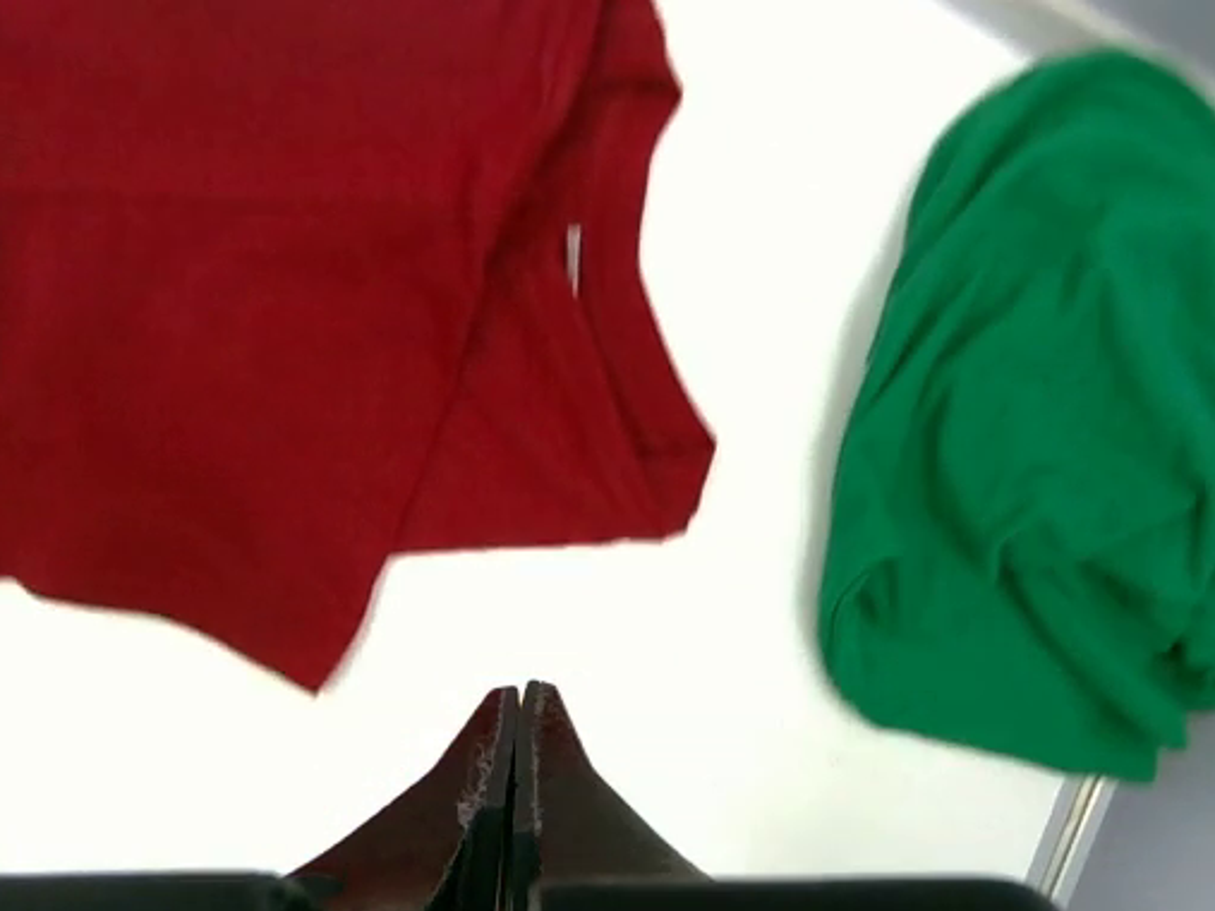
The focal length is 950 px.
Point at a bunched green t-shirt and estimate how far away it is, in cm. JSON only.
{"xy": [1058, 435], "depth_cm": 34.8}
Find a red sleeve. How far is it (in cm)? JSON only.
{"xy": [147, 288], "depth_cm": 33.1}
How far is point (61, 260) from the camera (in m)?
0.325
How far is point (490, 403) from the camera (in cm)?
35.6
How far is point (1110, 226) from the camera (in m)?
0.354
